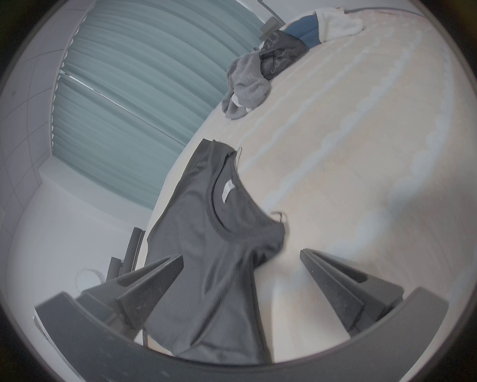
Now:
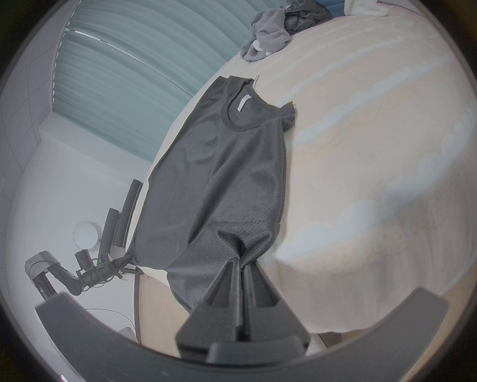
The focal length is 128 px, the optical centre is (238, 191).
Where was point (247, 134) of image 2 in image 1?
[234, 252]
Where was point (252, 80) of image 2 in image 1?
[234, 153]
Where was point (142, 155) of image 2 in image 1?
[141, 203]
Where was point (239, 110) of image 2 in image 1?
[224, 200]
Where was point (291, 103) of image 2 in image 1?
[279, 217]
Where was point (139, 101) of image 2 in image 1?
[134, 151]
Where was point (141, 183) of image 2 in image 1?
[142, 232]
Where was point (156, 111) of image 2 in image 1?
[151, 160]
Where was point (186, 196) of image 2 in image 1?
[183, 294]
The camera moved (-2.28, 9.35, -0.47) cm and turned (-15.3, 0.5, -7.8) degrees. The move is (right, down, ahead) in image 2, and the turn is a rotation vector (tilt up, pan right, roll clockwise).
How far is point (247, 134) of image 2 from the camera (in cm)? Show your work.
In image 1: (234, 252)
Lens distortion: small
With the camera's turn undone = (234, 252) rotated by (15.3, -0.5, 7.8) degrees = (228, 213)
Shift in y = 213 − 134 = 79 px
Pixels from centre = 213 − 191 = 22 px
Depth = (focal length × move down − pixels from centre × move ahead) ÷ shift = (128 × 9.35 − 22 × (-0.47)) ÷ 79 = (1196.8 − (-10.34)) ÷ 79 = 1207.14 ÷ 79 = 15.3 cm
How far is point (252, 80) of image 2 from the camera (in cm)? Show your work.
In image 1: (234, 153)
Lens distortion: too large to triangulate
Estimated depth ≈ 21.1 cm
